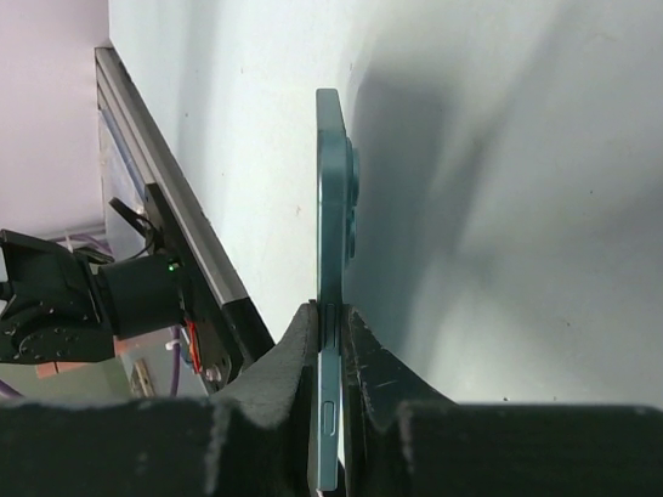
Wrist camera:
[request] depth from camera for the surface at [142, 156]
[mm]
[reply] About 463 mm from the camera.
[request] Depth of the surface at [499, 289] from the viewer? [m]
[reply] 0.145 m from the camera.
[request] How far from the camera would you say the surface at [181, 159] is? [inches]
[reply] About 14.7 in from the camera.
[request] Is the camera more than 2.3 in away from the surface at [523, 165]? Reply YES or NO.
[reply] YES
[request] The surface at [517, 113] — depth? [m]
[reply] 0.128 m, roughly.
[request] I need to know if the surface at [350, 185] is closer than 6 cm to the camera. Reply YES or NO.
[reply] NO
